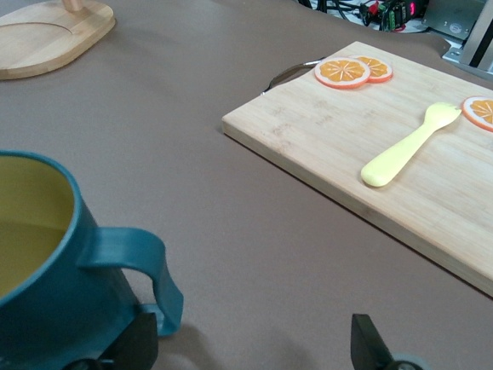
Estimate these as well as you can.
Q: Taking leftward in the camera view as positive, is the sideways position of the cup minus that of the gripper negative or positive?
A: Positive
Q: For someone facing the lens head-on, which arm, left or right, would have to reach across their body to touch the handle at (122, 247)?
A: Left
Q: Which direction of camera yaw, left or right, would bring the cutting board at (464, 204) closer to the middle of the image?
A: Right
Q: Quick one, camera's view: which side of the handle is closer to the gripper, right or left?
A: Right
